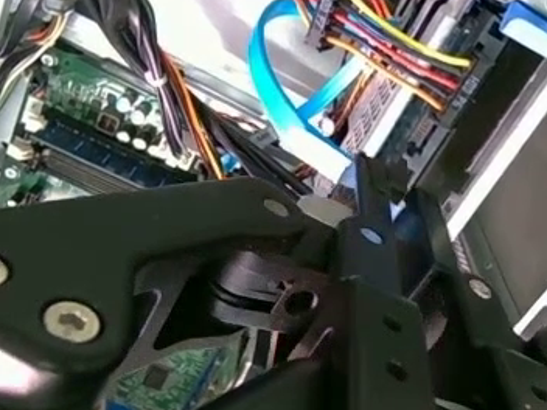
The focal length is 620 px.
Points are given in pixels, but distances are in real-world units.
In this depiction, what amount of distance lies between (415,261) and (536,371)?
0.137ft

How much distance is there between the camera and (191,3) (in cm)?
33.9

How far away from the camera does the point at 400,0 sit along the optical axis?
0.288m

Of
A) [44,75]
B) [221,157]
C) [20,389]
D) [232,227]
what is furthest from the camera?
[44,75]

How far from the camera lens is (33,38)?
314mm

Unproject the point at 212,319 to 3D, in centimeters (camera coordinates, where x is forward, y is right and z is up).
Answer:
(10.7, -1.0, -2.0)

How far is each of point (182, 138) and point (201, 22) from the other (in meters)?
0.076

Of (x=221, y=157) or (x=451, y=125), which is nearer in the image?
(x=451, y=125)

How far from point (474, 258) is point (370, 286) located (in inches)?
9.39

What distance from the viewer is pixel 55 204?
0.088 metres

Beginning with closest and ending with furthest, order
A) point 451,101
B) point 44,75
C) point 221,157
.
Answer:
point 451,101
point 221,157
point 44,75

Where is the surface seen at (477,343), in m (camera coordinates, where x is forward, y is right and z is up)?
(0.100, 0.035, -0.024)

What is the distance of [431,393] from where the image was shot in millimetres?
79

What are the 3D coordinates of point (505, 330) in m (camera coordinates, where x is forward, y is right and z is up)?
(0.111, 0.044, -0.024)

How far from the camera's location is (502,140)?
19.6 centimetres

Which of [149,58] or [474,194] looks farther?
[149,58]

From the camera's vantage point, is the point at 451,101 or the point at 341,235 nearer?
the point at 341,235

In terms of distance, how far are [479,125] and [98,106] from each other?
0.224 m

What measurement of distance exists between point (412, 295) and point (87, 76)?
0.268m

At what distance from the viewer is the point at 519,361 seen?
3.70 inches

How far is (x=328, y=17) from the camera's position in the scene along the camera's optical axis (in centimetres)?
18.5

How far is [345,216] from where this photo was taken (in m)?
0.130

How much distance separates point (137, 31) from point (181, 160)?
0.082m
